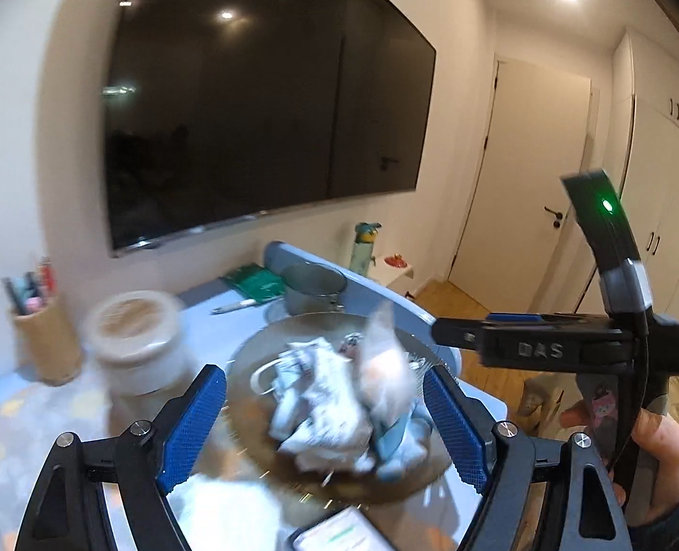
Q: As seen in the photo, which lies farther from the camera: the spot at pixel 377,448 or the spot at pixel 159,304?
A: spot at pixel 377,448
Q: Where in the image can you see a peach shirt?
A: peach shirt not visible
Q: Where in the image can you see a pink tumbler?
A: not in this picture
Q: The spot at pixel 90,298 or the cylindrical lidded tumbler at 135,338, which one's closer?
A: cylindrical lidded tumbler at 135,338
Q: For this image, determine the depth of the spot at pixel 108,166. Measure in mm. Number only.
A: 237
